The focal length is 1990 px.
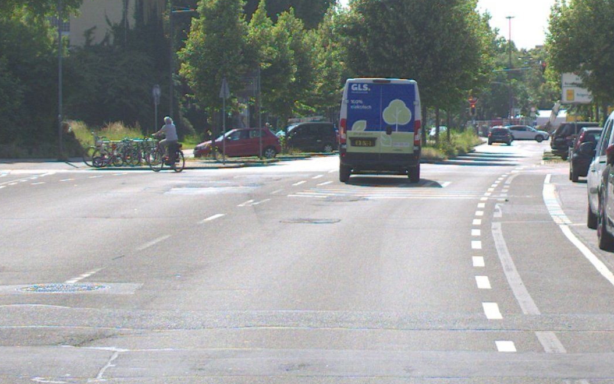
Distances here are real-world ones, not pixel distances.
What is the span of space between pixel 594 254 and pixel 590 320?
715 centimetres

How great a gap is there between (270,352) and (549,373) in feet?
6.15

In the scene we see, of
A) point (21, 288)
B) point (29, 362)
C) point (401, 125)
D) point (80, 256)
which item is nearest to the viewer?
point (29, 362)

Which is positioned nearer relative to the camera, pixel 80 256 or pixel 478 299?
pixel 478 299

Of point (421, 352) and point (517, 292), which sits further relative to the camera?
point (517, 292)

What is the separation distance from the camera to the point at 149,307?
15.4 metres

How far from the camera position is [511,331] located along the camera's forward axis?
13.9 metres

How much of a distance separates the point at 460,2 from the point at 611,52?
20.8 ft

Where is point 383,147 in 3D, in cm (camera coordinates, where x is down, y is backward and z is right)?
(-108, -4897, 187)

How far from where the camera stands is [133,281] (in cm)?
1781

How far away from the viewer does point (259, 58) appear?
79845 millimetres

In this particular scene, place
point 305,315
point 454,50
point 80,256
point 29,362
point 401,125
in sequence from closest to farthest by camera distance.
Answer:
point 29,362
point 305,315
point 80,256
point 401,125
point 454,50

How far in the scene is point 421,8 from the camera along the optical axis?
79.1m

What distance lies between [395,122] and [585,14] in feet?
105

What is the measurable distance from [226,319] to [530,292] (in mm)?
3447

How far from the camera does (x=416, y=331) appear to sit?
13.9 m

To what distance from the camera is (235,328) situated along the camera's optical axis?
46.1 ft

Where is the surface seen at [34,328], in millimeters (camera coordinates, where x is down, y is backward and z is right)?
(941, -13916, -1891)

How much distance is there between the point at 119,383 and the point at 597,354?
321 centimetres

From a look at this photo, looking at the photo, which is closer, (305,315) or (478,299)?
(305,315)

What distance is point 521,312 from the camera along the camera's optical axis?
1530 centimetres

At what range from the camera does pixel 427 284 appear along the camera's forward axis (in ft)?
59.0

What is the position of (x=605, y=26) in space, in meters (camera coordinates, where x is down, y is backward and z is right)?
(-6.54, -79.07, 11.88)
